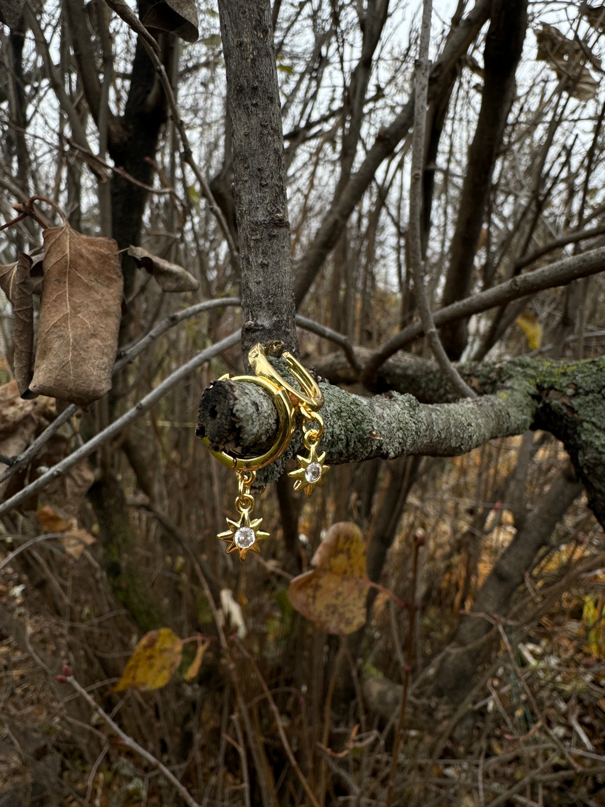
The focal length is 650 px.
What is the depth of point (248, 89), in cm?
10.9
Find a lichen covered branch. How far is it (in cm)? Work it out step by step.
Pixel: (366, 424)
Edges: (199, 424), (531, 421)
Apparent size = sqrt((531 - 199)^2 + (424 - 421)^2) = 332 px
Actual size: about 5.8 cm
Depth = focal length * actual size / apparent size = 650 * 5.8 / 332 = 11.4 cm
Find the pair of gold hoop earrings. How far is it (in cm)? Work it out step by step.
Pixel: (285, 429)
Edges: (242, 560), (298, 361)
Apparent size = sqrt((298 - 242)^2 + (560 - 361)^2) = 207 px
Actual size: about 3.2 cm
Depth = focal length * actual size / apparent size = 650 * 3.2 / 207 = 10.0 cm
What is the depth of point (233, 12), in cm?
10.7
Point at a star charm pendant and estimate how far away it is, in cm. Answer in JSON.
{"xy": [243, 535], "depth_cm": 10.2}
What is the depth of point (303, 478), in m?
0.101
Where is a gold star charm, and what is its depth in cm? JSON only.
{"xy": [310, 470], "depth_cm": 10.1}
